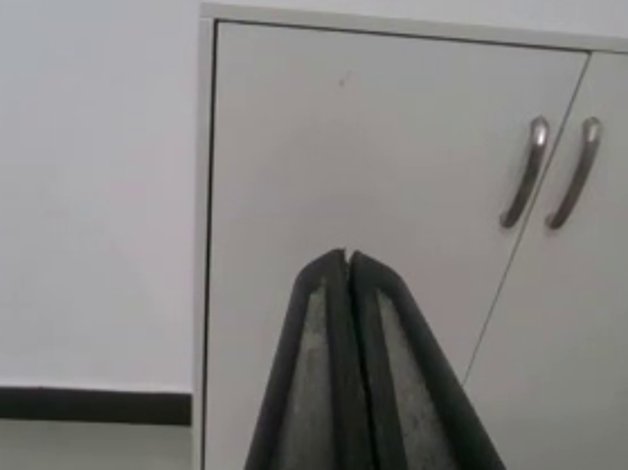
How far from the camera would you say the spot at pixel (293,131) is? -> 0.360 m or so.
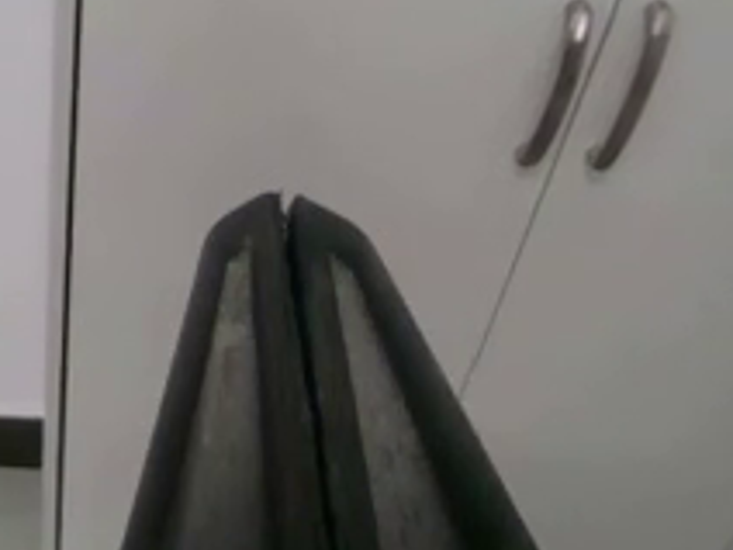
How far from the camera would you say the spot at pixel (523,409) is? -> 0.521 m or so.
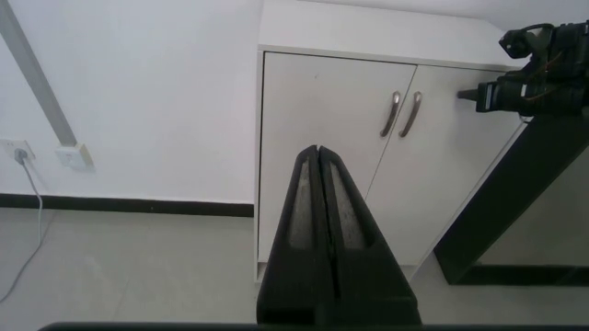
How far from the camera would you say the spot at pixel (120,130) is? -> 0.621 m or so.
